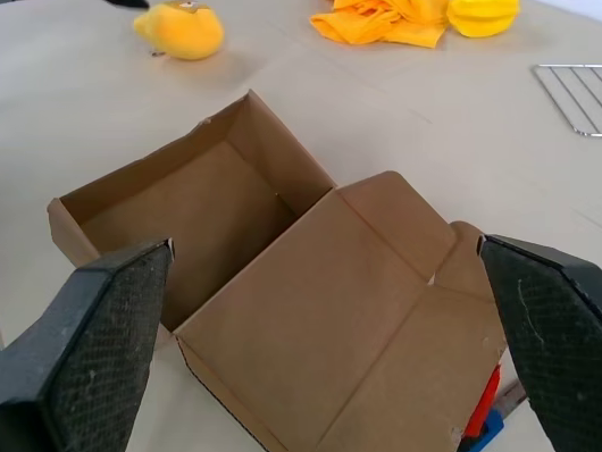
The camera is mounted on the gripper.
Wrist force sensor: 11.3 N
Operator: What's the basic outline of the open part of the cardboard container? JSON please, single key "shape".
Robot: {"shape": "rectangular"}
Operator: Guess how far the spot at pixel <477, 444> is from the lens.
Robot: The camera is 21.9 cm from the spot at pixel <477, 444>.
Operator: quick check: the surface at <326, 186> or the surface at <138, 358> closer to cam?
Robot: It looks like the surface at <138, 358> is nearer.
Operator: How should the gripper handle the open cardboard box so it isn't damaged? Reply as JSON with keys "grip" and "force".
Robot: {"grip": "pinch one side wall or the lid edge", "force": "light, to avoid crushing the cardboard"}
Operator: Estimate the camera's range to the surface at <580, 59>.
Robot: Roughly 51.6 cm from the viewpoint.
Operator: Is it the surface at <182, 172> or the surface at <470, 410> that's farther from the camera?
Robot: The surface at <182, 172>.
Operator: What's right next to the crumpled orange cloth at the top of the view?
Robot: a yellow object
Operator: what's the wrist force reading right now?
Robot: The wrist force sensor reads 11.3 N.
